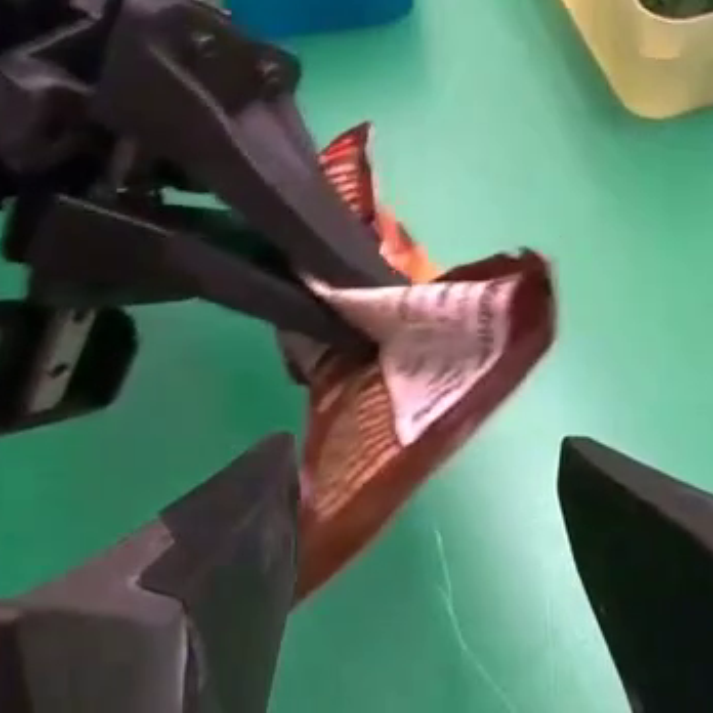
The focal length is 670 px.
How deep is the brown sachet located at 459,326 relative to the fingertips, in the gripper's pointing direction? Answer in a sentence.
Looking down the gripper's axis, the fingertips are behind the brown sachet located at 459,326 by 18 mm.
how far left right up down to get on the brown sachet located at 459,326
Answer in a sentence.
For a straight-on approach to the brown sachet located at 459,326, shift the end effector 5 mm to the right and 17 mm up.
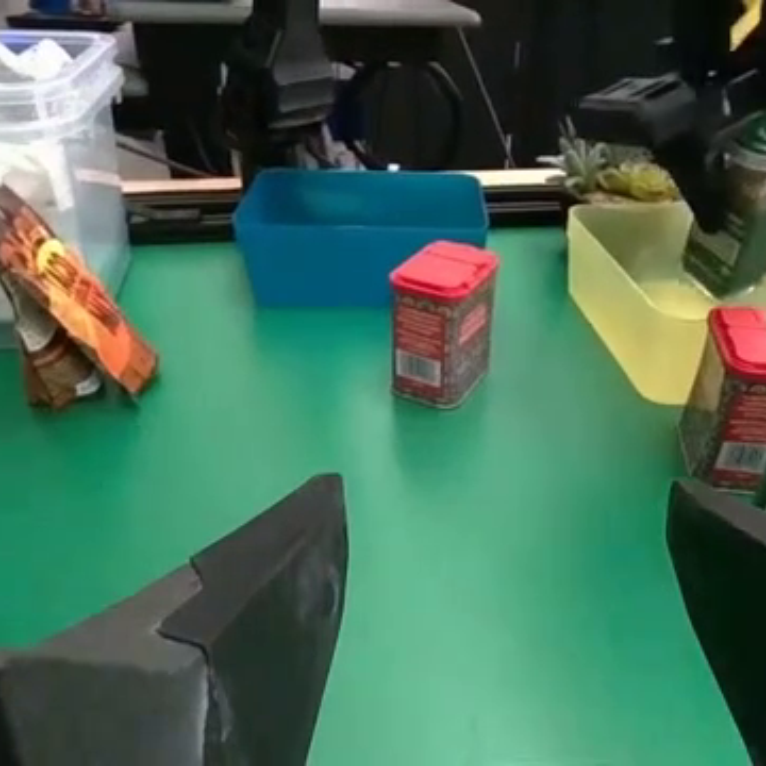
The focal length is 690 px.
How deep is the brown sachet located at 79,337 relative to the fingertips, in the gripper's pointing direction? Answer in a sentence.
Looking down the gripper's axis, the fingertips are behind the brown sachet located at 79,337 by 267 mm.
